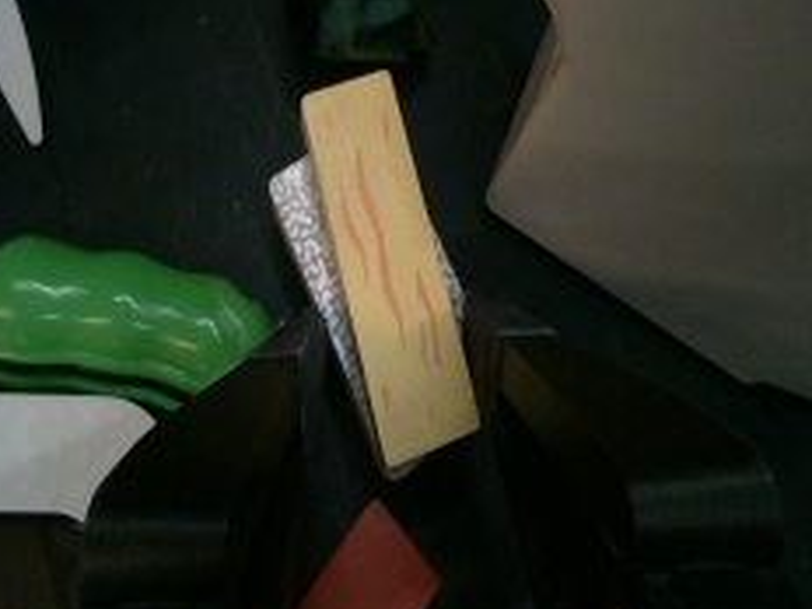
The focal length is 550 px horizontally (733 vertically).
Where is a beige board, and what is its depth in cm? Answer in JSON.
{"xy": [379, 225], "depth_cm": 13.8}
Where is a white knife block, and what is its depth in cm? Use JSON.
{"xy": [659, 141], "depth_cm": 11.7}
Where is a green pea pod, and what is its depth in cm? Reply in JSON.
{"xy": [36, 313], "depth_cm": 12.8}
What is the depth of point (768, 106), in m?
0.10
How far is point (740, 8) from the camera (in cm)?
8.8
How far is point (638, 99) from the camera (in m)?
0.11
